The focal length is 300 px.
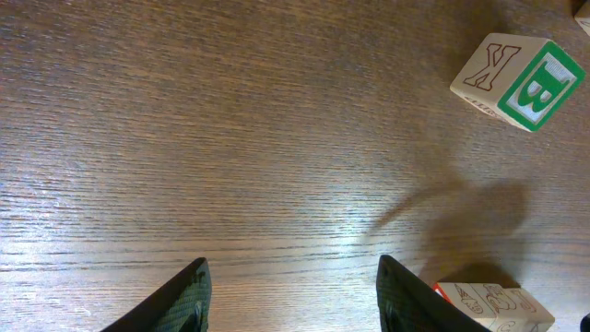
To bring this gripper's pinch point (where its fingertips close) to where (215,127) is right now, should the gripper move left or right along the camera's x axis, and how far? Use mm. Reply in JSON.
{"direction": "left", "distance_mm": 35}

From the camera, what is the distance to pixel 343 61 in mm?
132

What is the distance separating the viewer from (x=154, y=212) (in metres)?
0.150

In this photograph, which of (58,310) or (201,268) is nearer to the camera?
(201,268)

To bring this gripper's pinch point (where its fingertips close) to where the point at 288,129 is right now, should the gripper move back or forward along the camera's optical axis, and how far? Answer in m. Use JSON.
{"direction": "forward", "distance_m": 0.047}

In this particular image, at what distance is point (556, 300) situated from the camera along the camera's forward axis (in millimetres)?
272

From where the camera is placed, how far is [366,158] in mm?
159

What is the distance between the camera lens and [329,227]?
0.176m

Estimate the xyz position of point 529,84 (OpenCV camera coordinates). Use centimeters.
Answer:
(9.4, -3.3, 12.0)

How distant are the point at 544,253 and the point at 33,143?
0.333 metres

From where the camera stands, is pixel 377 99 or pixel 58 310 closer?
pixel 377 99

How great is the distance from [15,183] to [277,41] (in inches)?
5.12

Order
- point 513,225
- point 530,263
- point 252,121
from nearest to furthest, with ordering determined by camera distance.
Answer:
point 252,121 < point 513,225 < point 530,263

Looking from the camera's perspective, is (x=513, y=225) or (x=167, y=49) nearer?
(x=167, y=49)

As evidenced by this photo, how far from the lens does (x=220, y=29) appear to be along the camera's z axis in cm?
11.7

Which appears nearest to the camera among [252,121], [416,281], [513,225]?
[416,281]

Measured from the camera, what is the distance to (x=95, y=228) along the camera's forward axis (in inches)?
5.81

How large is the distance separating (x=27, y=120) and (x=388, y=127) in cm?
15.9

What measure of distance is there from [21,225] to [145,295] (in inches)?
2.83

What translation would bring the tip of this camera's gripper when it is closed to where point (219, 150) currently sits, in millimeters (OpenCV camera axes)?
(-35, -41, 46)

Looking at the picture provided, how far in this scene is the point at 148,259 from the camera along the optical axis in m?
0.163

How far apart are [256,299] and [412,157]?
13.1 centimetres

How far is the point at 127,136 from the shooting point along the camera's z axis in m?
0.130

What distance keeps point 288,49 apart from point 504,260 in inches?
8.94

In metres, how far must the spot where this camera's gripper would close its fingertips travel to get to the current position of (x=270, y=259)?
0.088

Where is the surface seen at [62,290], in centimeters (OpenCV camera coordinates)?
(-12.7, 6.8, 16.2)

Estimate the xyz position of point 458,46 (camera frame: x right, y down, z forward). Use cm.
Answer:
(7.6, -5.6, 13.9)
